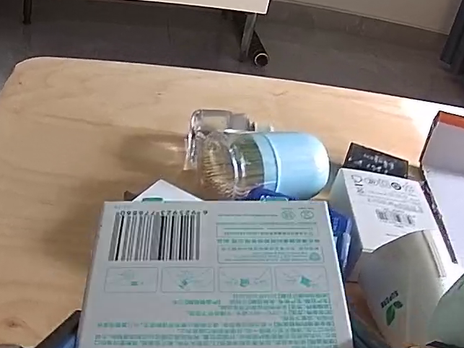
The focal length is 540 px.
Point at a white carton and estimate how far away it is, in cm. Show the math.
Position in the image: (216, 346)
Edges: (77, 342), (351, 344)
Size in pixels = √((351 - 77)² + (344 - 342)²) = 274 px
Physical size ≈ 6.7 cm
Depth = focal length · physical size / size in pixels = 540 · 6.7 / 274 = 13.2 cm
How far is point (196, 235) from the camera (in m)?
0.150
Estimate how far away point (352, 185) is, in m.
0.327
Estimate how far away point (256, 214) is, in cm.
15.6
